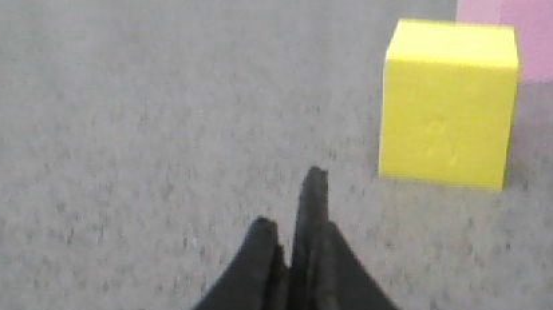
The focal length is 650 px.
(1) 3 inches of clearance, enough for the yellow cube?
Solution: Yes.
(2) how long is the yellow cube actually, not in the image
Solution: Somewhere around 3.3 inches.
